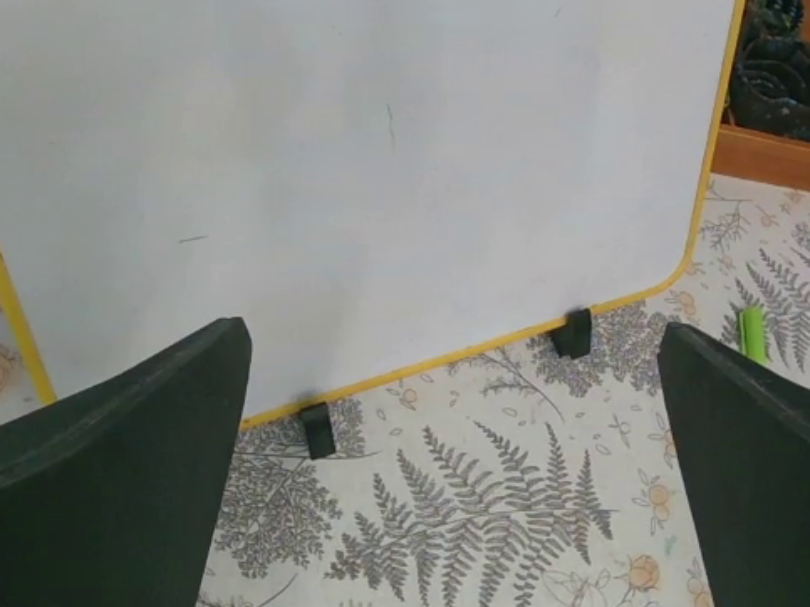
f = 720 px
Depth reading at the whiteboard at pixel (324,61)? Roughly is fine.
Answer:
11 in
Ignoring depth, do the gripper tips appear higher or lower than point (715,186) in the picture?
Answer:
Lower
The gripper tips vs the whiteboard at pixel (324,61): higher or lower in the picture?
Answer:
Lower
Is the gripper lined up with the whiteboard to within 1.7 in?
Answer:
No
